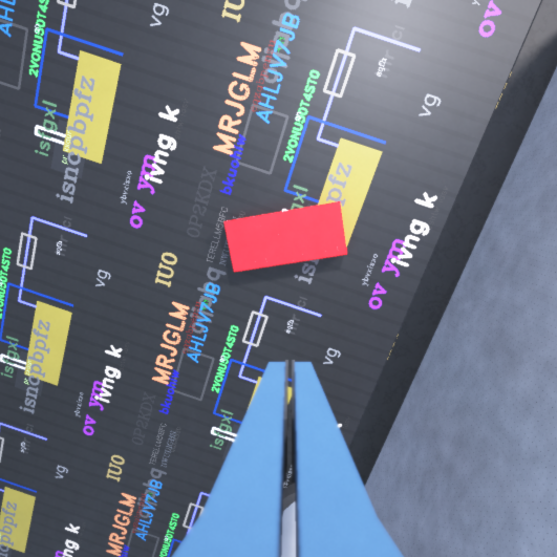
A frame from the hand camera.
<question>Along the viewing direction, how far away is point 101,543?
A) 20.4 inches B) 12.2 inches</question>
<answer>A</answer>
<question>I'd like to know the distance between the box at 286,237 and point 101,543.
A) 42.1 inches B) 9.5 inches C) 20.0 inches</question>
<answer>C</answer>
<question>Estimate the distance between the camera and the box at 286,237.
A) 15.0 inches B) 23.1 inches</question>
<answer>A</answer>
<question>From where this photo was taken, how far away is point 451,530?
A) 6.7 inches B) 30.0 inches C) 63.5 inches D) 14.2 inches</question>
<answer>B</answer>
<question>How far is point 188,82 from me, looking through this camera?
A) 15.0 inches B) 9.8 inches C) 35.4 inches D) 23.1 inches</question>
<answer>A</answer>
